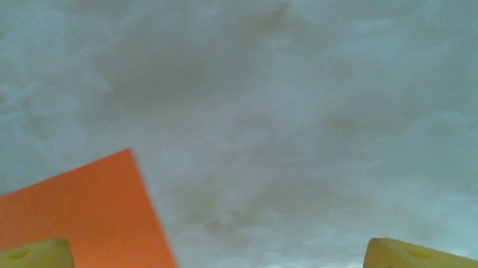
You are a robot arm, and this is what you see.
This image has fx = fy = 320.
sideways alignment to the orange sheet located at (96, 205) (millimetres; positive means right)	-62
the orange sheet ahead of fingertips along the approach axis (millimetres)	64
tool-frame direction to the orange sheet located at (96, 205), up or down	down
